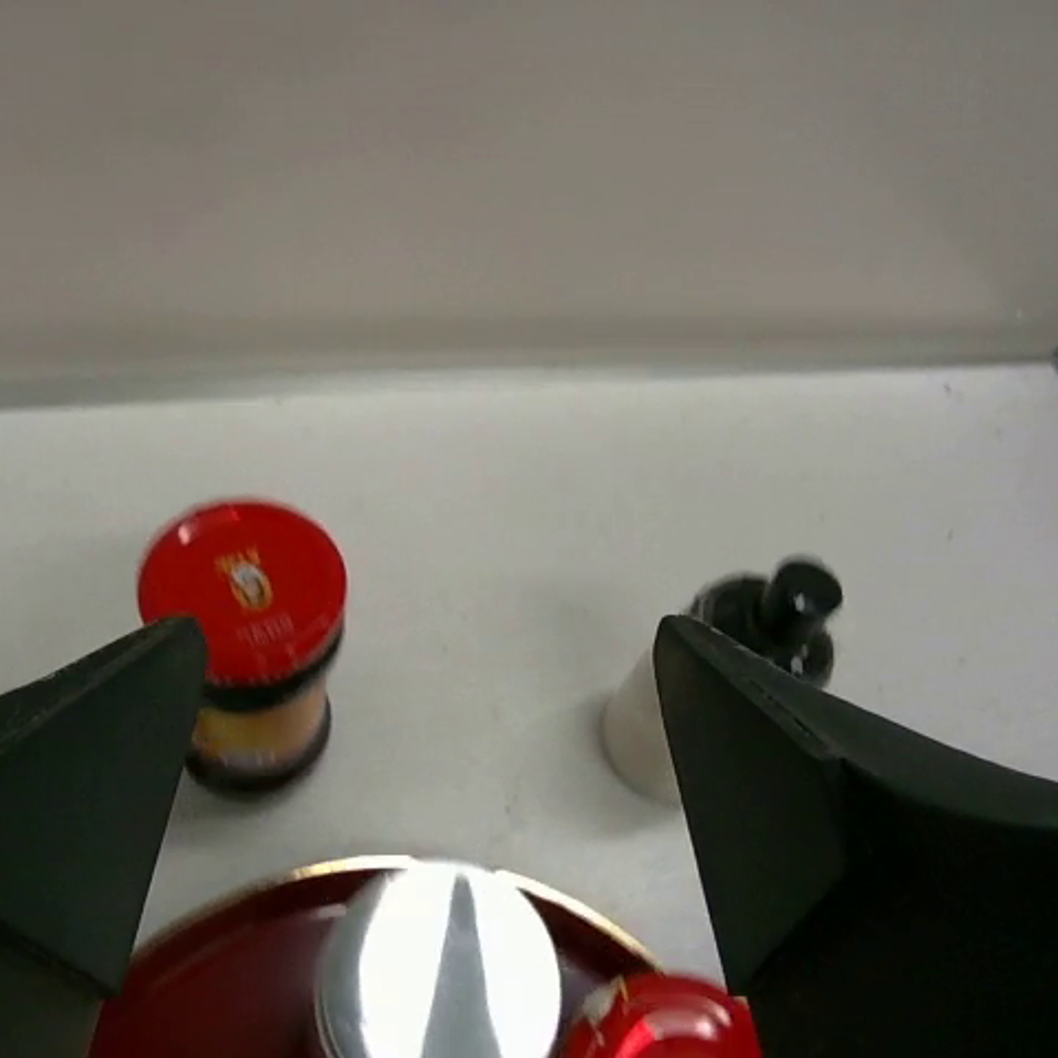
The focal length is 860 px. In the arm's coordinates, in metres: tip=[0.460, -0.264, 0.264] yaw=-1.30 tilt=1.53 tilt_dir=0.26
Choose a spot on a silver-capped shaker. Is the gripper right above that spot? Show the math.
Silver-capped shaker: at (437, 970)
Spot straight below the gripper: (322, 944)
Error right in the image ≈ 0.019 m
Error up in the image ≈ -0.035 m
Image right, in the arm's axes = (cos(yaw), sin(yaw)) = (cos(-1.30), sin(-1.30)) = (0.267, -0.964)
Image up, in the arm's axes = (-sin(yaw), cos(yaw)) = (0.964, 0.267)
Move = error right × image right + error up × image up = 0.019 × (0.267, -0.964) + (-0.035) × (0.964, 0.267) = (-0.029, -0.028) m
Goal = tip + move = (0.460, -0.264) + (-0.029, -0.028) = (0.431, -0.292) m
Length of the move = √((-0.029)² + (-0.028)²) = 0.040 m
Lined up (within 0.02 m)? 0.040 ≥ 0.02, so no
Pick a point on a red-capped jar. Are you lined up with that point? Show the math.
Red-capped jar: at (243, 640)
Spot straight below the gripper: (322, 944)
Error right in the image ≈ -0.038 m
Error up in the image ≈ 0.057 m
Image right, in the arm's axes = (cos(yaw), sin(yaw)) = (cos(-1.30), sin(-1.30)) = (0.267, -0.964)
Image up, in the arm's axes = (-sin(yaw), cos(yaw)) = (0.964, 0.267)
Move = error right × image right + error up × image up = -0.038 × (0.267, -0.964) + 0.057 × (0.964, 0.267) = (0.045, 0.052) m
Goal = tip + move = (0.460, -0.264) + (0.045, 0.052) = (0.505, -0.212) m
Length of the move = √(0.045² + 0.052²) = 0.069 m
Lined up (within 0.02 m)? 0.069 ≥ 0.02, so no
